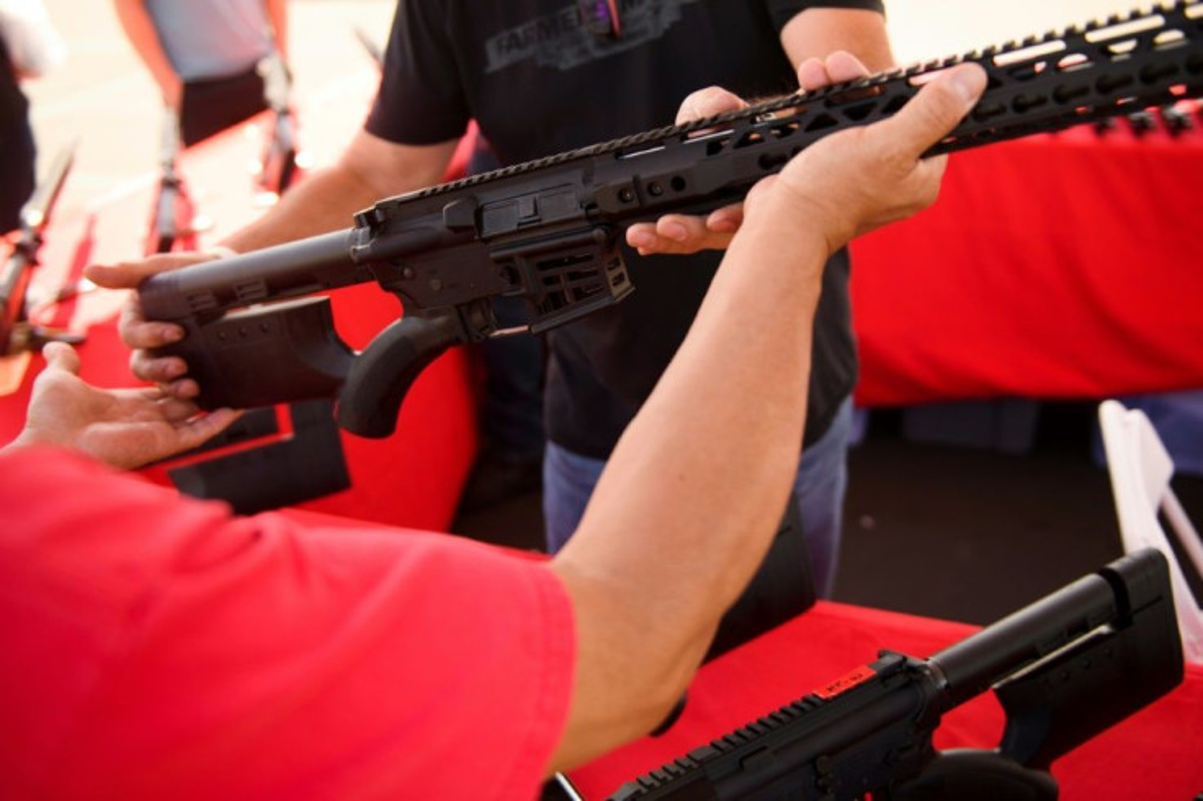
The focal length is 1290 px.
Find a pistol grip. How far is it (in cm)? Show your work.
Location: (393, 371)
Endpoints: (344, 427), (450, 313)
Apparent size = sqrt((450 - 344)^2 + (427 - 313)^2) = 156 px
True size: about 13.0 cm
Distance from the camera = focal length * true size / apparent size = 1290 * 13.0 / 156 = 107.5 cm
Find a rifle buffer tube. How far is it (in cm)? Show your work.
Location: (1045, 626)
Endpoints: (945, 679), (1156, 568)
Apparent size = sqrt((1156 - 945)^2 + (679 - 568)^2) = 238 px
True size: about 17.0 cm
Distance from the camera = focal length * true size / apparent size = 1290 * 17.0 / 238 = 92.1 cm
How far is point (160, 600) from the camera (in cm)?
59.9
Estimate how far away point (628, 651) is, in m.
0.663
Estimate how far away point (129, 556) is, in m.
0.604
